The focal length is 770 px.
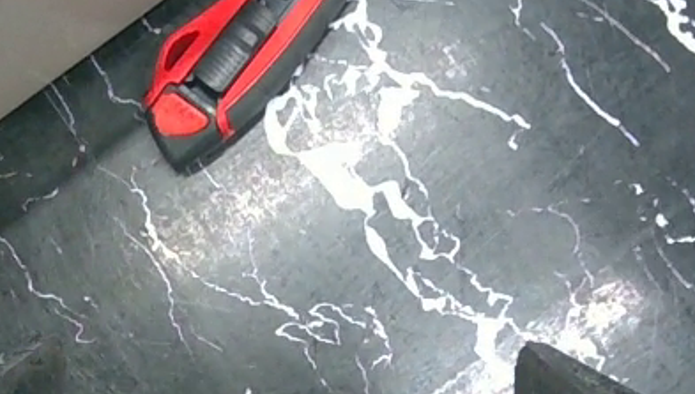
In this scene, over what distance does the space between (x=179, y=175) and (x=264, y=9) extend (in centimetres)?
6.1

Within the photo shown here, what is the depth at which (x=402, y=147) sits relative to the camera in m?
0.267

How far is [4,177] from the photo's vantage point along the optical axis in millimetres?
252

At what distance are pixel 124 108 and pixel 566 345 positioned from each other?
17.0cm

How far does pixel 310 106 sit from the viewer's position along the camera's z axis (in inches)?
10.49

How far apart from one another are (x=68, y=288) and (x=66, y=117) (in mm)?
58

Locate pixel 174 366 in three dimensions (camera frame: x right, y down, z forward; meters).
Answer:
(-0.057, 0.056, 0.247)

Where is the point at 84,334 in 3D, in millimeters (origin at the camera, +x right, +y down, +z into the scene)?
(-87, 46, 245)

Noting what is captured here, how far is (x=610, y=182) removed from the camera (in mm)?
272

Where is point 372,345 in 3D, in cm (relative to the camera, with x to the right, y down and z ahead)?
(0.8, 5.0, 25.4)

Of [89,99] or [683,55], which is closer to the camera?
[89,99]

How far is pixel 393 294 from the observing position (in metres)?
0.258

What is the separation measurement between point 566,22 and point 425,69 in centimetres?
5.4

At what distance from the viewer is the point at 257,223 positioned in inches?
10.14

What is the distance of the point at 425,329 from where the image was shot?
0.844 feet

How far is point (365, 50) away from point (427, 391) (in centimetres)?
11.9

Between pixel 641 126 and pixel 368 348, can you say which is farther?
pixel 641 126

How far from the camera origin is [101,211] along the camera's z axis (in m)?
0.253

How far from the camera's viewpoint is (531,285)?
263 millimetres

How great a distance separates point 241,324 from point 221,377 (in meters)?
0.019

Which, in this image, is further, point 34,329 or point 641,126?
point 641,126
